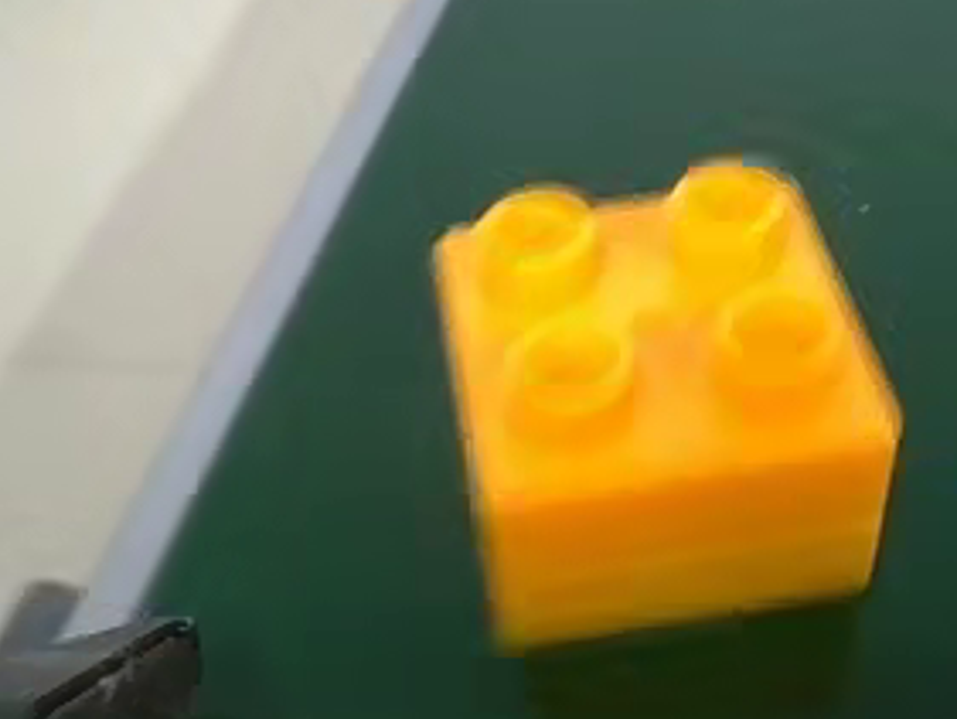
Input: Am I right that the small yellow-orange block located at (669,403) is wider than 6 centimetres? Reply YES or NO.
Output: NO
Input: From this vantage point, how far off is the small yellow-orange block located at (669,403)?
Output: 9.9 centimetres
